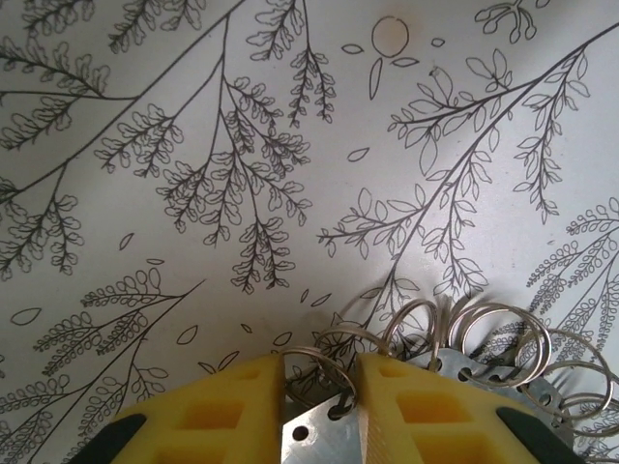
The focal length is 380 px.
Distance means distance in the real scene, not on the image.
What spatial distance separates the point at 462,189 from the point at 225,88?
63mm

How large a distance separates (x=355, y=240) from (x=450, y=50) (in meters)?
0.051

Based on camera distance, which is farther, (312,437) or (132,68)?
(312,437)

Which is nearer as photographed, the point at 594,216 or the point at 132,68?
the point at 132,68

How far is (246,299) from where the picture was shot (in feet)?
0.308

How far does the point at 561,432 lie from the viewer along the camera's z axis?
0.114 m

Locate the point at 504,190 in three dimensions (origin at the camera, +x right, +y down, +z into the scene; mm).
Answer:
(50, -11, 98)

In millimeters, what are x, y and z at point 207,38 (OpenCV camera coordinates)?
(-23, -43, 82)

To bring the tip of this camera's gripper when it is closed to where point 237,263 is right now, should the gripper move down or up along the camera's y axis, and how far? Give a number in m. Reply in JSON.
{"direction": "up", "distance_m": 0.027}

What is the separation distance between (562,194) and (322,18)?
7.7 cm

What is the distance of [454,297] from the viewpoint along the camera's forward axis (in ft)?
0.334

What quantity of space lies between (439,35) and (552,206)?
54 mm

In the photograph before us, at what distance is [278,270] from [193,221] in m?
0.023

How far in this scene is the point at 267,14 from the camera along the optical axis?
0.083 metres

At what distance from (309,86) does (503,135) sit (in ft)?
0.167

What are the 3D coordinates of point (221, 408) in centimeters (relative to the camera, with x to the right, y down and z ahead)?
(-1.8, 3.4, 7.2)

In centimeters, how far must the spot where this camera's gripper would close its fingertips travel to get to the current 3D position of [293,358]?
0.9

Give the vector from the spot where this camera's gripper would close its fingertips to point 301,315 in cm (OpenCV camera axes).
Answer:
(-0.5, -1.3, 0.3)

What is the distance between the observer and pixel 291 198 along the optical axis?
0.091m

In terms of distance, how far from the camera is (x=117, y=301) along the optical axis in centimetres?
9.0

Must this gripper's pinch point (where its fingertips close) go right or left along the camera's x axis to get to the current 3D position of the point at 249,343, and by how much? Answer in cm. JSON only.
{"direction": "left", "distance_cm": 1.8}

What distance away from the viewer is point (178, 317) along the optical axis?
9.2cm

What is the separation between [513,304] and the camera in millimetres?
105

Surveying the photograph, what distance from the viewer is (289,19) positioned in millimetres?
84
